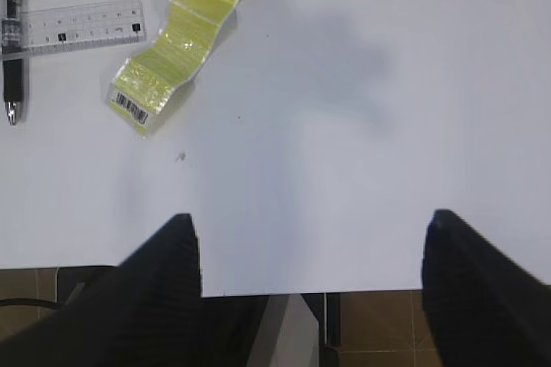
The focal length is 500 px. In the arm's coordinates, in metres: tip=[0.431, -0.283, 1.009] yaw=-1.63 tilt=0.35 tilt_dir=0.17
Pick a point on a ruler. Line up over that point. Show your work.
Ruler: at (68, 23)
Going straight down, the gripper lands at: (328, 129)
Gap right in the image ≈ -0.182 m
Gap up in the image ≈ 0.073 m
Image right, in the arm's axes = (cos(yaw), sin(yaw)) = (cos(-1.63), sin(-1.63)) = (-0.059, -0.998)
Image up, in the arm's axes = (-sin(yaw), cos(yaw)) = (0.998, -0.059)
Move = gap right · image right + gap up · image up = -0.182 · (-0.059, -0.998) + 0.073 · (0.998, -0.059) = (0.084, 0.177) m
New position = tip + move = (0.431, -0.283) + (0.084, 0.177) = (0.515, -0.106) m
Distance to move = √(0.084² + 0.177²) = 0.196 m
Lined up to begin with (within 0.02 m)? 0.196 ≥ 0.02, so no
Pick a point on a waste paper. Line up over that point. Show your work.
Waste paper: at (184, 34)
Going straight down, the gripper lands at: (328, 129)
Gap right in the image ≈ -0.099 m
Gap up in the image ≈ 0.065 m
Image right, in the arm's axes = (cos(yaw), sin(yaw)) = (cos(-1.63), sin(-1.63)) = (-0.059, -0.998)
Image up, in the arm's axes = (-sin(yaw), cos(yaw)) = (0.998, -0.059)
Move = gap right · image right + gap up · image up = -0.099 · (-0.059, -0.998) + 0.065 · (0.998, -0.059) = (0.071, 0.095) m
New position = tip + move = (0.431, -0.283) + (0.071, 0.095) = (0.502, -0.188) m
Distance to move = √(0.071² + 0.095²) = 0.119 m
Lined up to begin with (within 0.02 m)? 0.119 ≥ 0.02, so no
